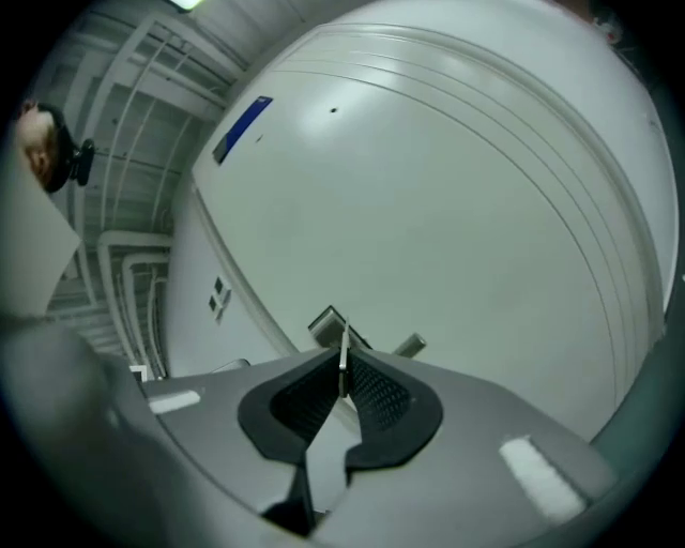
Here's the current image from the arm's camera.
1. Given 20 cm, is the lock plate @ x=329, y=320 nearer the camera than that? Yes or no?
no
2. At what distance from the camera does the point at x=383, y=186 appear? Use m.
0.257
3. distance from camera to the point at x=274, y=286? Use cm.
32.5
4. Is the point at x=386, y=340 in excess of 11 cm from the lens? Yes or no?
yes
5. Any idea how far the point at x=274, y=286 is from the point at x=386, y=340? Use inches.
9.7
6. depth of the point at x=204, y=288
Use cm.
55.6
